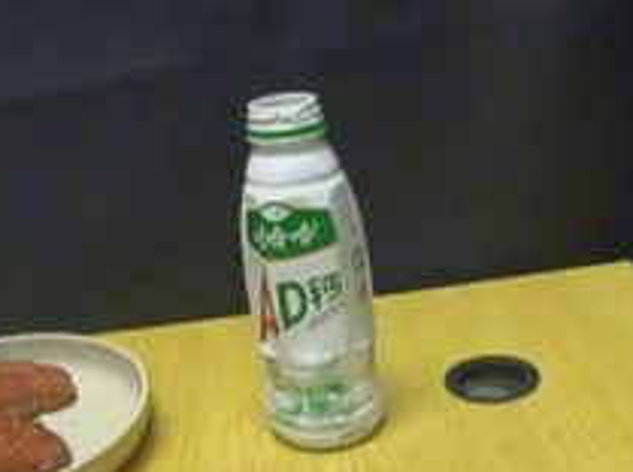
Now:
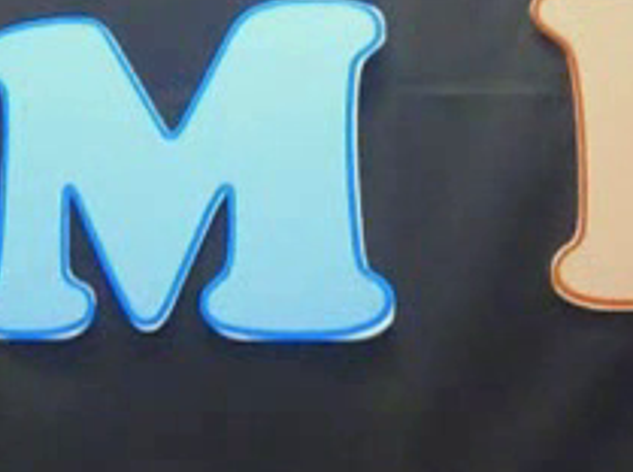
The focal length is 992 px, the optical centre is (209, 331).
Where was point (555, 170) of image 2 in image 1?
out of view
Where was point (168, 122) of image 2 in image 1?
out of view
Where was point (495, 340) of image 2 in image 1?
out of view
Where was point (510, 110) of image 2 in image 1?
out of view
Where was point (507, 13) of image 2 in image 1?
out of view
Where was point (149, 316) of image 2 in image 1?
out of view
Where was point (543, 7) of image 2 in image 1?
out of view
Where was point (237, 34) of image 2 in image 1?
out of view
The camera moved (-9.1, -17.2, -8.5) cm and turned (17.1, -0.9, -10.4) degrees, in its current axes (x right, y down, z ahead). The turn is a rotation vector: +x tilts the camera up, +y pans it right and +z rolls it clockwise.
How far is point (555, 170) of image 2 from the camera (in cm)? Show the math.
Match in image 1: out of view, so can't triangulate
Depth by eye ≈ 73.1 cm
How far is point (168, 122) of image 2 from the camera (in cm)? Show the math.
Match in image 1: out of view, so can't triangulate
Depth by eye ≈ 76.4 cm
